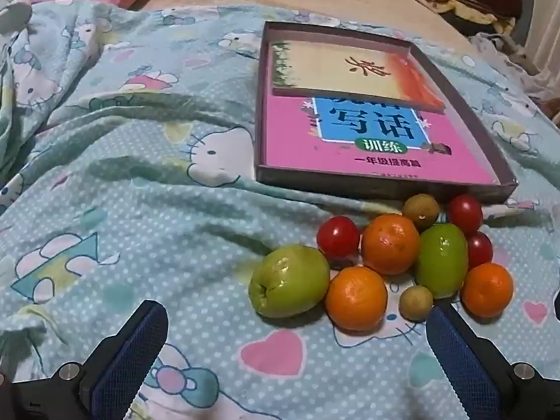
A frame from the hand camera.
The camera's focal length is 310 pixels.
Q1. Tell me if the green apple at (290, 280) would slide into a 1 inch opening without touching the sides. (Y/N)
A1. N

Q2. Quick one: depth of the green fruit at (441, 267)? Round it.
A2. Around 8 inches

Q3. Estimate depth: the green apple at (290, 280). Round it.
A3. Around 6 inches

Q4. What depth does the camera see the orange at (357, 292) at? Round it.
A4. Around 7 inches

